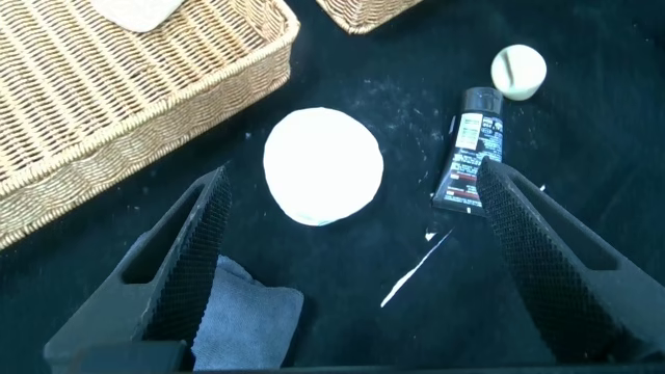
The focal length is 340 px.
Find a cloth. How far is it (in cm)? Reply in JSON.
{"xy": [253, 311], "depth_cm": 23.2}
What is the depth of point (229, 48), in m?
0.346
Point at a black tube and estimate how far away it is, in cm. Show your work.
Location: (476, 126)
Edges: (459, 209), (489, 88)
Apparent size = sqrt((489 - 459)^2 + (209 - 88)^2) = 125 px
Actual size ≈ 12.7 cm
Distance from the camera = focal length * actual size / apparent size = 340 * 12.7 / 125 = 34.5 cm
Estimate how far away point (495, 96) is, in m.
0.338
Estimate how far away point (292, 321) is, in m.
0.243
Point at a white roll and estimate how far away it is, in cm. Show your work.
Location: (322, 156)
Edges: (267, 182), (377, 145)
Apparent size = sqrt((377 - 267)^2 + (182 - 145)^2) = 116 px
Actual size ≈ 10.4 cm
Distance from the camera = focal length * actual size / apparent size = 340 * 10.4 / 116 = 30.5 cm
